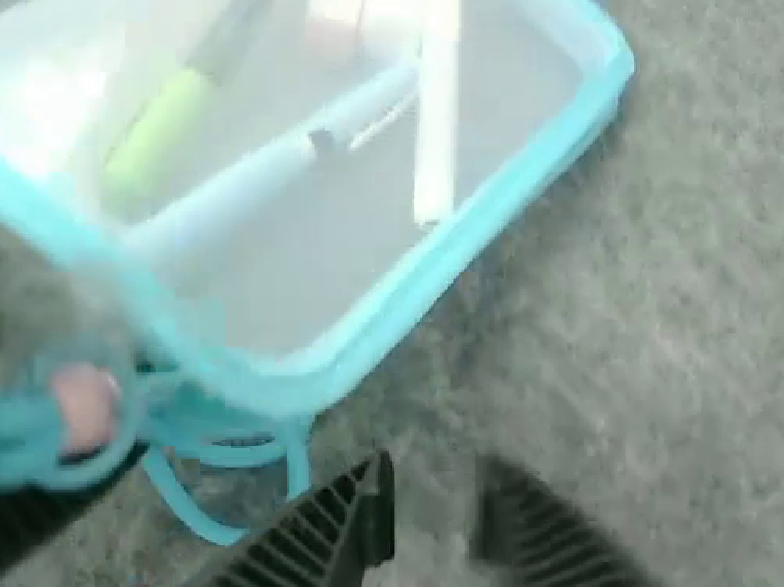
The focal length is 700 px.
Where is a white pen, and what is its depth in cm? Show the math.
Pixel: (438, 113)
Endpoints: (418, 97), (457, 98)
Size in pixels = sqrt((457 - 418)^2 + (98 - 97)^2) = 39 px
Physical size ≈ 1.4 cm
Depth = focal length * physical size / size in pixels = 700 * 1.4 / 39 = 25.1 cm
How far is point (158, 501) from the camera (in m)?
0.199
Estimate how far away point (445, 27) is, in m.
0.254
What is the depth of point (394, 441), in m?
0.215
